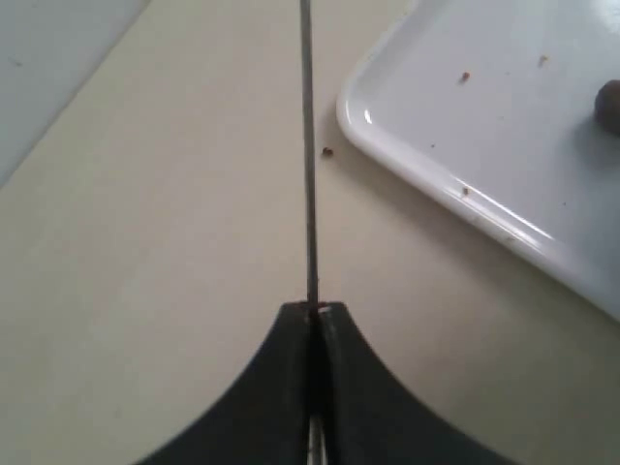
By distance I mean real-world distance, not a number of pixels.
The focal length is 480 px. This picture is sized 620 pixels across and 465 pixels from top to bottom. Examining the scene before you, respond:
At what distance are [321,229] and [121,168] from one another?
0.129 meters

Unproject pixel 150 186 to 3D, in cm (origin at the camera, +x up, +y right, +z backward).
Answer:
(1.4, -9.2, -27.9)

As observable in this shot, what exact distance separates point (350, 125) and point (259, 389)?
195 mm

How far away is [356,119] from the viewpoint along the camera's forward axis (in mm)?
257

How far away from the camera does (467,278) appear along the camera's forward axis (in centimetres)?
22.8

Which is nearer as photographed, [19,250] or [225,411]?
[225,411]

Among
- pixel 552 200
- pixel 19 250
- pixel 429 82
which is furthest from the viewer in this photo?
pixel 19 250

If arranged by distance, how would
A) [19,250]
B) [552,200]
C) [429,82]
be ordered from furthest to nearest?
[19,250], [429,82], [552,200]

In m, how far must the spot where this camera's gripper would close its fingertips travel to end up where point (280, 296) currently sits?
0.127

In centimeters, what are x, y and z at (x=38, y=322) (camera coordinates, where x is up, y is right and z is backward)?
(-6.2, -15.1, -26.9)

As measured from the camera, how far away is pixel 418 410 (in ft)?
0.236

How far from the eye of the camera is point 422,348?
0.734 ft

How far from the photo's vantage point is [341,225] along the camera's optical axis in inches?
9.78

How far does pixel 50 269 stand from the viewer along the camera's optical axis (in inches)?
10.91

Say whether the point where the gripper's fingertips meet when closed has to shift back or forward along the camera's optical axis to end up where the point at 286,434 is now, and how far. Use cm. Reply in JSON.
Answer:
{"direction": "back", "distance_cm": 5.5}

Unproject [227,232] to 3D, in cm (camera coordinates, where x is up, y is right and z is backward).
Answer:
(-1.2, -4.4, -26.0)

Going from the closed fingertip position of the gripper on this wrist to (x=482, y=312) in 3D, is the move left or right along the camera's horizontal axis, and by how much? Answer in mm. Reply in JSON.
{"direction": "right", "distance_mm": 79}

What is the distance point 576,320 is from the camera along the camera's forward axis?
21.4 centimetres

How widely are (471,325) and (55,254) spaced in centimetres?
23.1

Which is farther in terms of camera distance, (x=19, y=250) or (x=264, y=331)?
(x=19, y=250)

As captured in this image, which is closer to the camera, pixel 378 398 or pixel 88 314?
pixel 378 398

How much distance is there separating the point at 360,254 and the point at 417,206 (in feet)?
0.123

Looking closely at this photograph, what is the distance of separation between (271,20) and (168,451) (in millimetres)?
277

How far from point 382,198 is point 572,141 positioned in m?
0.095

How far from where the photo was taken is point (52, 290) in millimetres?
273

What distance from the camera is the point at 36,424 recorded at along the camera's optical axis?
25.3 centimetres

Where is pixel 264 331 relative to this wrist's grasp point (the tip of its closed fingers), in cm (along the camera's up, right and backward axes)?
(-2.9, -2.4, -12.2)
